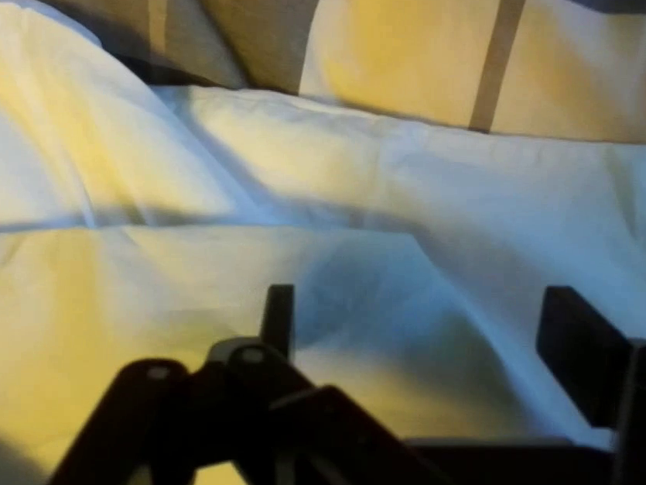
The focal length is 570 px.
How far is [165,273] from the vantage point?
0.615 feet

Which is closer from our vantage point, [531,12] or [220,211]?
[220,211]

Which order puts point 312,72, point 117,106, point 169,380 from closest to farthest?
point 169,380 → point 117,106 → point 312,72

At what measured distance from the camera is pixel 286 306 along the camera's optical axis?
5.76 inches

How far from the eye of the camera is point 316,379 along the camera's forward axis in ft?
0.53

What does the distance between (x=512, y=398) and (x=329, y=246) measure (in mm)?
72

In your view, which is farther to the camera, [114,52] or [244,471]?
[114,52]

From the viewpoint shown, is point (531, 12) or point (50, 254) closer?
point (50, 254)

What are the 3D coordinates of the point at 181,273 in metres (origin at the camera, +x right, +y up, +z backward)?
(-0.047, -0.010, -0.187)

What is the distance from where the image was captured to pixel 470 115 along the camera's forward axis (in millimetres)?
231

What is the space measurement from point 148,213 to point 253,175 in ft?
0.14

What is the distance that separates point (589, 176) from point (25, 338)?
0.21 metres

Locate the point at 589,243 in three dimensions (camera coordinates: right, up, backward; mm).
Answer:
(95, -1, -204)

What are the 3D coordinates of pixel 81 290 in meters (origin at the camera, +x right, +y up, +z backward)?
(-0.081, -0.016, -0.189)

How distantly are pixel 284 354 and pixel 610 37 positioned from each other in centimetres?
18.0

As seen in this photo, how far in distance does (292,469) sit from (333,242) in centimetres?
9.8

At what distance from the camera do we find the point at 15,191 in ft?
0.69

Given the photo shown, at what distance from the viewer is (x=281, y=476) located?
100 millimetres

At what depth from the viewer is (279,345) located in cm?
12.8

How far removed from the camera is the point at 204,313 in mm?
183

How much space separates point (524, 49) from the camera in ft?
0.73

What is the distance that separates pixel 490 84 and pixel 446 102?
1.8 cm

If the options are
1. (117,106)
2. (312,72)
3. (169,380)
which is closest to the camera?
(169,380)
